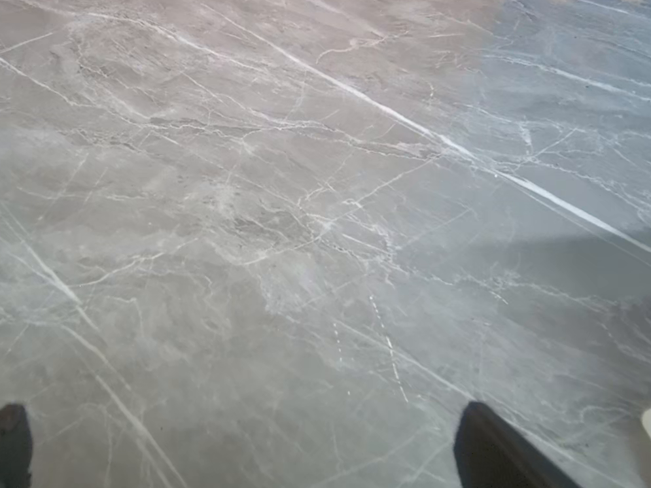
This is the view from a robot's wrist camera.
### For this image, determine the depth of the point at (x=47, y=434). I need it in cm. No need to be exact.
Roughly 15 cm.

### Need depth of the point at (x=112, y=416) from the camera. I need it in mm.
Somewhere near 156 mm.

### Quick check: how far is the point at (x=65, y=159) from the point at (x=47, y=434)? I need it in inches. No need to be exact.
Roughly 5 in.

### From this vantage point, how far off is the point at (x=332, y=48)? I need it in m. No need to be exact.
Looks like 0.30 m.

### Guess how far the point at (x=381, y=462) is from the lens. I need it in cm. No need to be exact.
About 17 cm from the camera.

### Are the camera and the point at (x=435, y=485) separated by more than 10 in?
nope

